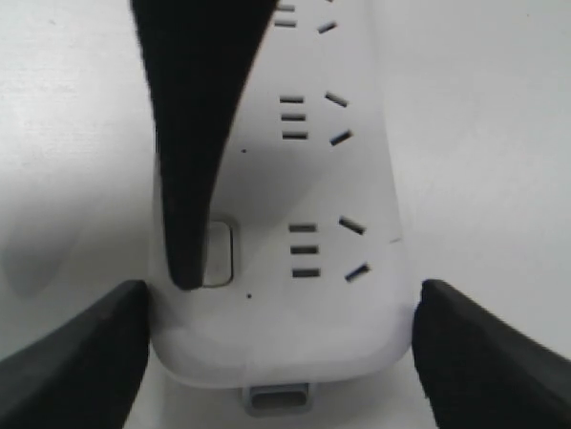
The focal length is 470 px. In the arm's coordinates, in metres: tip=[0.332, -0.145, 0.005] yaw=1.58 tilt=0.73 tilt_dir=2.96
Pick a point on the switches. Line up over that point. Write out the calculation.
Switches: pixel (218, 252)
Where the gripper would land: (287, 333)
Error right in the image ≈ -0.018 m
Error up in the image ≈ 0.020 m
Image right, in the arm's axes = (cos(yaw), sin(yaw)) = (cos(1.58), sin(1.58)) = (-0.009, 1.000)
Image up, in the arm's axes = (-sin(yaw), cos(yaw)) = (-1.000, -0.009)
Move = error right × image right + error up × image up = -0.018 × (-0.009, 1.000) + 0.020 × (-1.000, -0.009) = (-0.020, -0.018) m
New position = tip + move = (0.332, -0.145) + (-0.020, -0.018) = (0.312, -0.163) m
Length of the move = √((-0.020)² + (-0.018)²) = 0.027 m
Lined up to begin with (within 0.02 m)? 0.027 ≥ 0.02, so no
